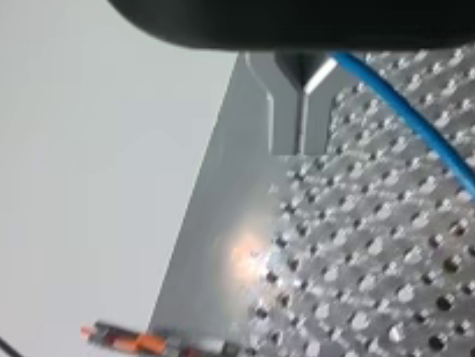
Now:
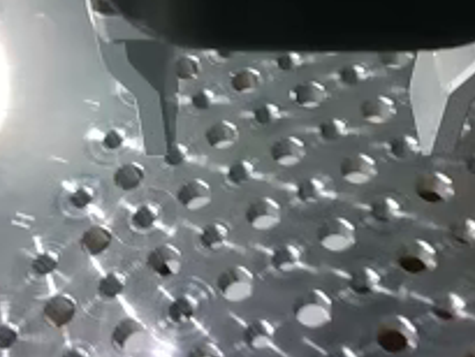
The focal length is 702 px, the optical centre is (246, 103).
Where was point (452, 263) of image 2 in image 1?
out of view
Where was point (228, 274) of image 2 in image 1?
out of view
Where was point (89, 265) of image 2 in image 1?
out of view
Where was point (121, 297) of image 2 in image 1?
out of view
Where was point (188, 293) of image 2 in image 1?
out of view
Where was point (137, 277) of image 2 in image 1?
out of view
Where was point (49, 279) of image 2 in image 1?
out of view
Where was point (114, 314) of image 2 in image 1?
out of view
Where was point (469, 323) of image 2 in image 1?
out of view
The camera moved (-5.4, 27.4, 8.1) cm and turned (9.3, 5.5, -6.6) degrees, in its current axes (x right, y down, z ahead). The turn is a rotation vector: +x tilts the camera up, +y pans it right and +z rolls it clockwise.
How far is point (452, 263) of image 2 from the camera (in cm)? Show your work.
In image 1: out of view, so can't triangulate
Estimated depth ≈ 17.2 cm
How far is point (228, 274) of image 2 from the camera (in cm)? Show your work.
In image 1: out of view, so can't triangulate
Estimated depth ≈ 17.8 cm
